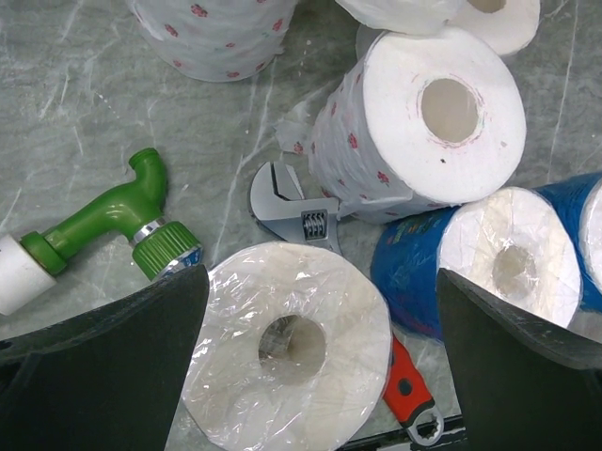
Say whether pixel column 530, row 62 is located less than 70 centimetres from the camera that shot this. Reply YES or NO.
YES

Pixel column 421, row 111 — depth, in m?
0.226

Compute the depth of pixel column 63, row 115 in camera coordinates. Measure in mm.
288

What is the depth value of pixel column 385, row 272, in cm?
30.3

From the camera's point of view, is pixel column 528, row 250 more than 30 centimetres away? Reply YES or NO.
NO

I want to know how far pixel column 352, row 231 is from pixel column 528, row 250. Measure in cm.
13.2

